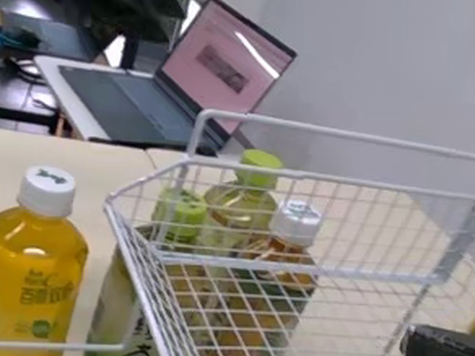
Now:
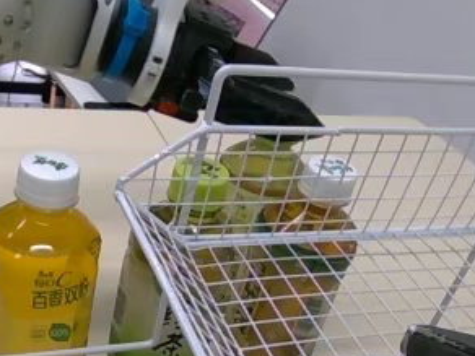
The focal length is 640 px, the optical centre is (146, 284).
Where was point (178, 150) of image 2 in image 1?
[162, 175]
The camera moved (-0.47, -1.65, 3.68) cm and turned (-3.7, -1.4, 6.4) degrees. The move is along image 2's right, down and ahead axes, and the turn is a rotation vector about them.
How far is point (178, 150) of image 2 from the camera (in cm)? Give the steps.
In image 1: (162, 175)
Lens distortion: small
Corrected for the turn = (162, 175) rotated by (3.7, 1.4, -6.4) degrees = (163, 130)
Disparity in y = 130 - 150 = -20 px
Pixels from centre = 130 - 284 = -154 px
Depth = (focal length * move down - pixels from centre * move ahead) / disparity = (640 * (-1.65) - (-154) * 3.68) / (-20) = (-1056 - (-566.72)) / (-20) = -489.28 / (-20) = 24.5 cm
